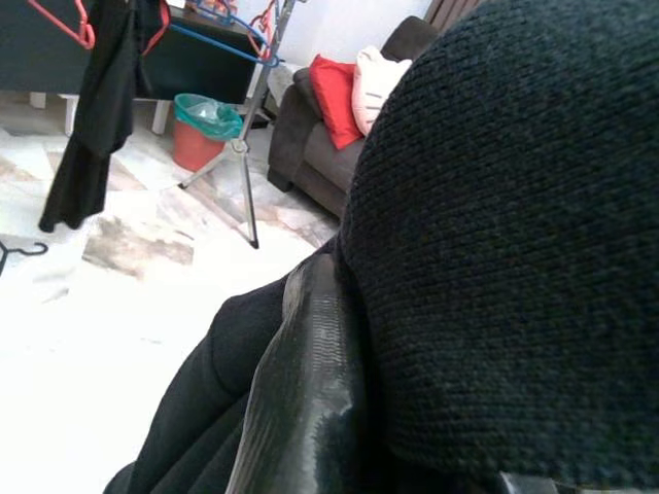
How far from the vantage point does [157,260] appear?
48.99 inches

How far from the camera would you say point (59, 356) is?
0.902 metres

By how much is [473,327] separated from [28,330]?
1.123 m

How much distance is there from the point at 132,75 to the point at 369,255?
0.993 metres

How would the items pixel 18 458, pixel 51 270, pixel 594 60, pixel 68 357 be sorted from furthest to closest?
pixel 51 270 > pixel 68 357 > pixel 18 458 > pixel 594 60

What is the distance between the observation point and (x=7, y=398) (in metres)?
0.804

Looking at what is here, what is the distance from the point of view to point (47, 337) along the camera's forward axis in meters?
0.923

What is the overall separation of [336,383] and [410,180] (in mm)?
30

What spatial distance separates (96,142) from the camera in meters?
0.900

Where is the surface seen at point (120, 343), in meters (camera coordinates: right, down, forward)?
(-0.512, 0.212, 0.987)

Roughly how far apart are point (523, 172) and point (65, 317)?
1.147 metres

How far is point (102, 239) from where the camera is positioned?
1218 millimetres

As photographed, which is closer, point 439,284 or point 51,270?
point 439,284

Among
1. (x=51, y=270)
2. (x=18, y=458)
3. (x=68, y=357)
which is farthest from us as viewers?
(x=51, y=270)

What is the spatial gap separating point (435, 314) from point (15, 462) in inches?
37.93

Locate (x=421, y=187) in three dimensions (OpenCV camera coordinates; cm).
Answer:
(1.2, -0.9, 5.9)

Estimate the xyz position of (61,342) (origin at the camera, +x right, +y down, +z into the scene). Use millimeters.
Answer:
(-616, 197, 928)

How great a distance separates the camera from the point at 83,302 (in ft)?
3.373

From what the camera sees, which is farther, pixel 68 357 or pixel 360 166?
pixel 68 357

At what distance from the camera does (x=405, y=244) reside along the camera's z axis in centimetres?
6.1

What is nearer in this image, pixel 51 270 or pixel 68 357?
pixel 68 357

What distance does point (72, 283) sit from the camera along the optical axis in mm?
1054
